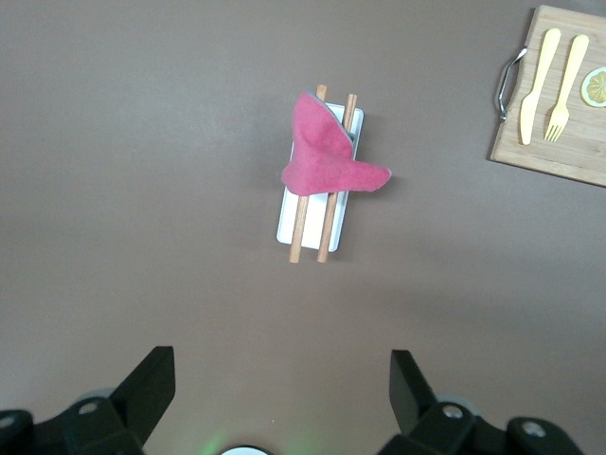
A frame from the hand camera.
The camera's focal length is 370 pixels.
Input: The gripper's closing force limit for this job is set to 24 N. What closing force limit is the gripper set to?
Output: 24 N
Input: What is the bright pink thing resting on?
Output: The pink cloth is lying on two wooden sticks over a white tray.
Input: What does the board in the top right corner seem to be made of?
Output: Wood
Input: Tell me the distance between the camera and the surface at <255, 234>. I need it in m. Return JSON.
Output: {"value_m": 0.641}
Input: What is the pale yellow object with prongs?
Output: A fork
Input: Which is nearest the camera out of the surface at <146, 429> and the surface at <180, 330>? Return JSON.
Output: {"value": "surface at <146, 429>"}
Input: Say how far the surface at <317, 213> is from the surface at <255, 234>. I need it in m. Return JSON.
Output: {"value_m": 0.130}
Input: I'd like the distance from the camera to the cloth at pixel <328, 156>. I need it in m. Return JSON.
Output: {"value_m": 0.491}
